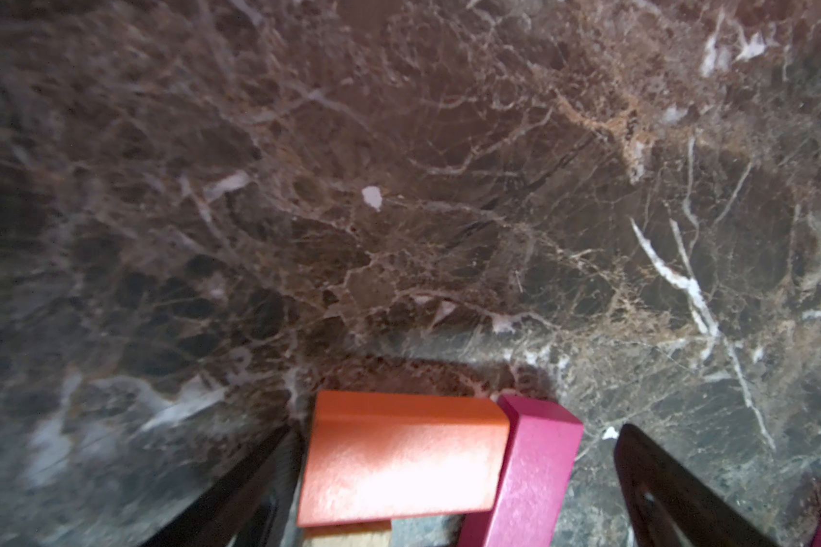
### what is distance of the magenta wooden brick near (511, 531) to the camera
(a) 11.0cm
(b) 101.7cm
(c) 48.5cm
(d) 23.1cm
a

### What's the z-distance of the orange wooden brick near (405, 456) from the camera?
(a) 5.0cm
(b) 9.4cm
b

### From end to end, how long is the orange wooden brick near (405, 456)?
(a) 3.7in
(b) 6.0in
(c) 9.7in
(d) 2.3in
d

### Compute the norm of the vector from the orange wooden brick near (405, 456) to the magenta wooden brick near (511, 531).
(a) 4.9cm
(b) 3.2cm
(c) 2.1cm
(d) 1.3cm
a

